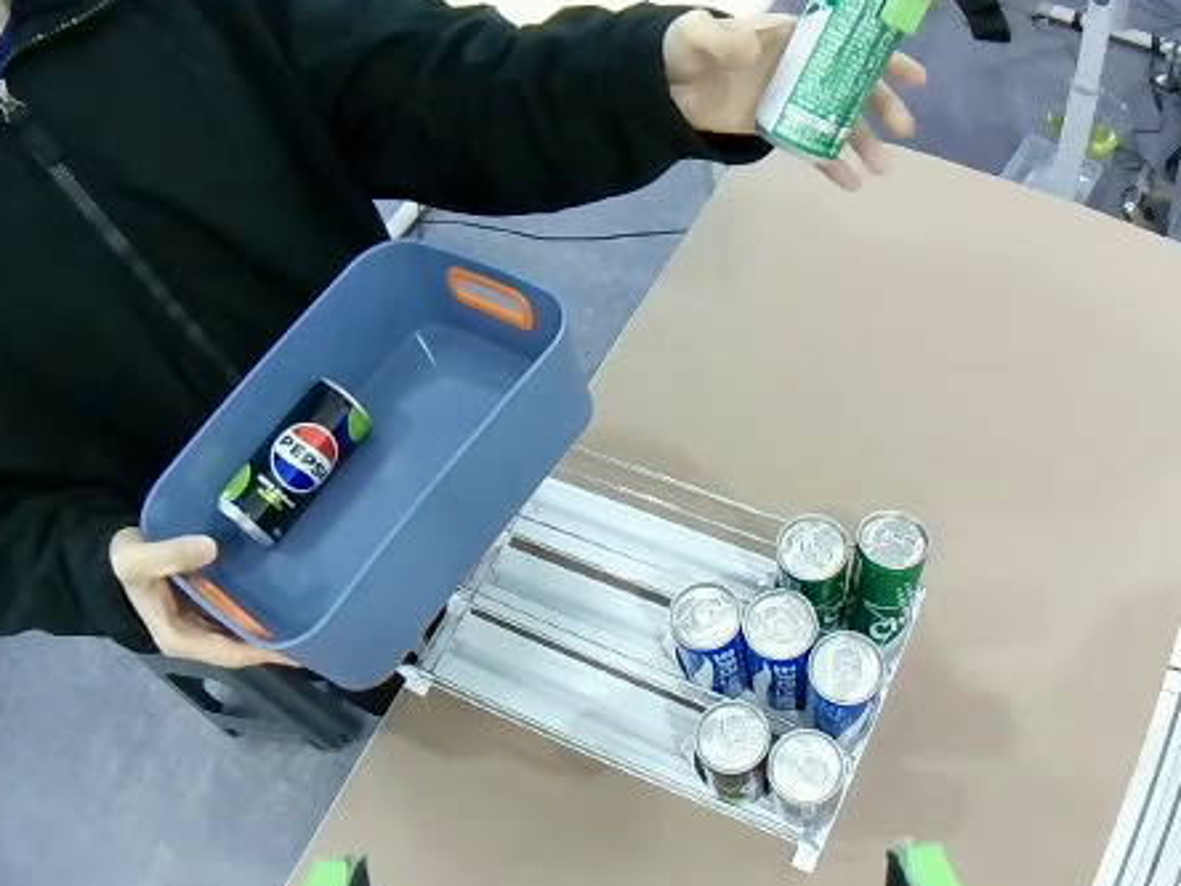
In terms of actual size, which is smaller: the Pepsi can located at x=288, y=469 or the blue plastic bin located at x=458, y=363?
Pepsi can
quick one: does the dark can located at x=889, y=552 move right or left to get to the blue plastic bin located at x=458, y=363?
left
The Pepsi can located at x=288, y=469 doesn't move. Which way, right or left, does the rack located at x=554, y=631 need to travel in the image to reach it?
left
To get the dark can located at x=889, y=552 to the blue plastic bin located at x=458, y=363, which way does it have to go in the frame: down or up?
up
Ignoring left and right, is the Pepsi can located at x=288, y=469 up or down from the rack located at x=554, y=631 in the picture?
up
